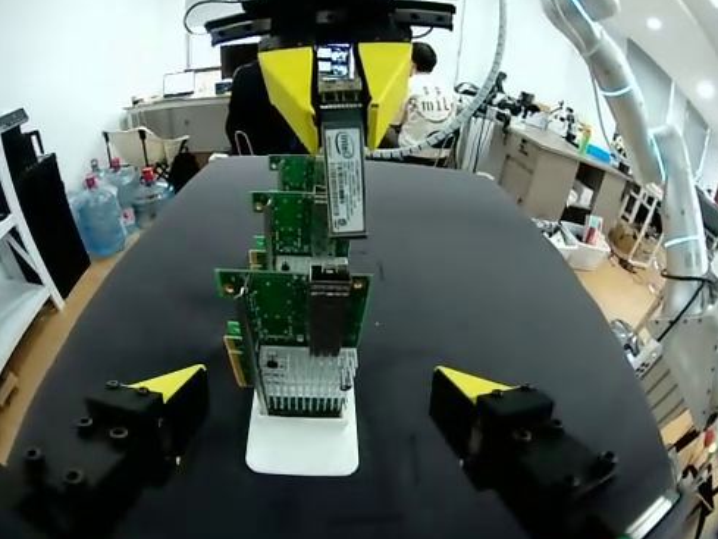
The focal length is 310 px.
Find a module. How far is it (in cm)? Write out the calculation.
Position in the image: (292, 338)
Endpoints: (219, 286), (369, 286)
Size in the image = 369 - 219 = 150 px
Actual size ≈ 6.5 cm
Depth = focal length * actual size / size in the image = 310 * 6.5 / 150 = 13.4 cm
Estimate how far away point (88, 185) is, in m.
1.377
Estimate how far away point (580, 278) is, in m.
1.550
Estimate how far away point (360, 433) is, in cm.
20.6
